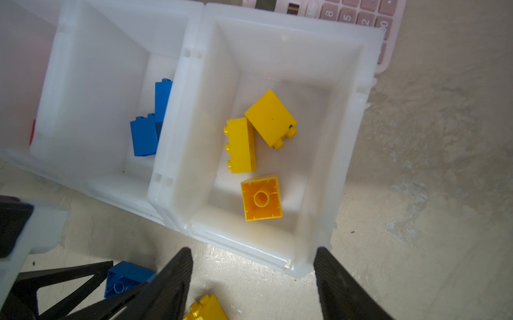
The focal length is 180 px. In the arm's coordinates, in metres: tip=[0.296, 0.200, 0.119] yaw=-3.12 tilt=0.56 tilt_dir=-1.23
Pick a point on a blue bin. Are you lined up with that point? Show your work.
Blue bin: pixel (91, 83)
Spot straight below the gripper: (270, 213)
Offset right in the picture ≈ -0.160 m
Offset up in the picture ≈ 0.121 m
Picture right, in the arm's axes = (cos(yaw), sin(yaw)) = (cos(-3.12), sin(-3.12)) = (-1.000, -0.022)
Picture up, in the arm's axes = (-sin(yaw), cos(yaw)) = (0.022, -1.000)
Move = offset right × picture right + offset up × picture up = -0.160 × (-1.000, -0.022) + 0.121 × (0.022, -1.000) = (0.163, -0.117) m
Target = tip + move = (0.296, 0.200) + (0.163, -0.117) = (0.459, 0.083) m
Distance to move = √(0.163² + (-0.117)²) = 0.201 m
Lined up (within 0.02 m)? 0.201 ≥ 0.02, so no
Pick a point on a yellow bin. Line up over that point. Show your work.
Yellow bin: pixel (358, 91)
Spot straight below the gripper: (270, 213)
Offset right in the picture ≈ 0.063 m
Offset up in the picture ≈ 0.089 m
Picture right, in the arm's axes = (cos(yaw), sin(yaw)) = (cos(-3.12), sin(-3.12)) = (-1.000, -0.022)
Picture up, in the arm's axes = (-sin(yaw), cos(yaw)) = (0.022, -1.000)
Move = offset right × picture right + offset up × picture up = 0.063 × (-1.000, -0.022) + 0.089 × (0.022, -1.000) = (-0.061, -0.090) m
Target = tip + move = (0.296, 0.200) + (-0.061, -0.090) = (0.235, 0.110) m
Distance to move = √((-0.061)² + (-0.090)²) = 0.109 m
Lined up to begin with (within 0.02 m)? 0.109 ≥ 0.02, so no
